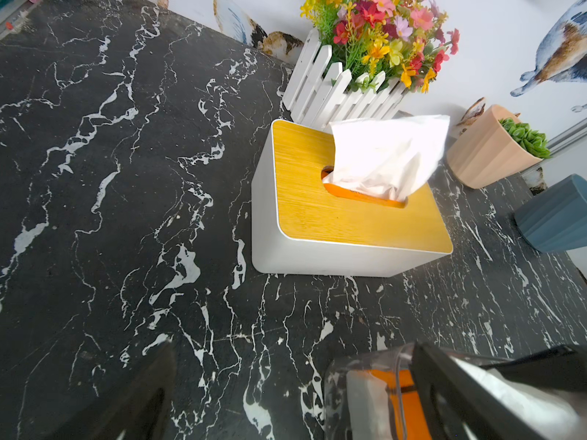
Operator: Compute the position of the yellow wooden lid relative to the camera in mm. Axis convention: x right, y down, z forward.
Robot: (18, 1, 215)
